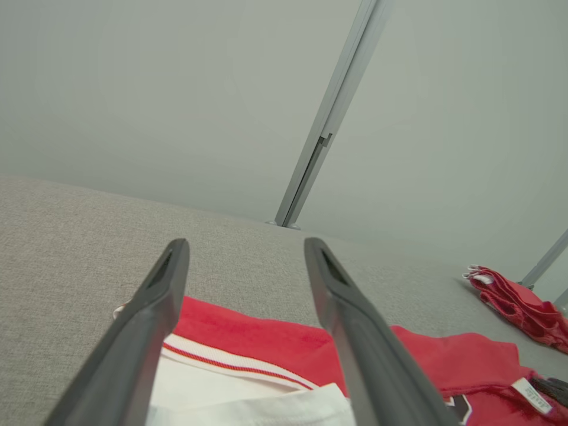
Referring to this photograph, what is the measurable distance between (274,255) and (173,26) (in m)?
0.496

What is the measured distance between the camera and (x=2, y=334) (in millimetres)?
164

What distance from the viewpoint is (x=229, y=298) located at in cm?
27.2

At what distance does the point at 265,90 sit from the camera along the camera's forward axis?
0.654 meters

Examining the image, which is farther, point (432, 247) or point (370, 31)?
point (432, 247)

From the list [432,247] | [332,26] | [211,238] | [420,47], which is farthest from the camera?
[432,247]

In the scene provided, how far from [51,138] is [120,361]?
723 millimetres

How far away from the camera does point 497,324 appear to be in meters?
0.437

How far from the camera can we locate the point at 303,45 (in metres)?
0.633

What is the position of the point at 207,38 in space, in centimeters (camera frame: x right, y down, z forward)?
(-15.2, -35.0, 57.8)

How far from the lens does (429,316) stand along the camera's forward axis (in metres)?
0.378

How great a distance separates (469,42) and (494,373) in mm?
747

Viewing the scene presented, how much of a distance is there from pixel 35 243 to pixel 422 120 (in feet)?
2.752

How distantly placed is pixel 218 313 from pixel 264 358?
0.052 meters

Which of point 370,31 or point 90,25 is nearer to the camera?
point 90,25

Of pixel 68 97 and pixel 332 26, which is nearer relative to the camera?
pixel 68 97

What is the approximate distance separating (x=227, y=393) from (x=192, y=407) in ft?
0.087

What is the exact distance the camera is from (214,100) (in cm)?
63.4

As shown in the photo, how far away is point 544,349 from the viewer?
42.8cm

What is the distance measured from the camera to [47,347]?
0.170m

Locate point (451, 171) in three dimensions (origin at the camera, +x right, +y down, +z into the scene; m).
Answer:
(0.478, -0.117, 0.878)

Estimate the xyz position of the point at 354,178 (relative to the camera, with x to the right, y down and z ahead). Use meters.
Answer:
(0.191, -0.094, 0.820)

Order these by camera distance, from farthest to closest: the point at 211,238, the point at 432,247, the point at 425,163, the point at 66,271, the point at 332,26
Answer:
the point at 432,247, the point at 425,163, the point at 332,26, the point at 211,238, the point at 66,271
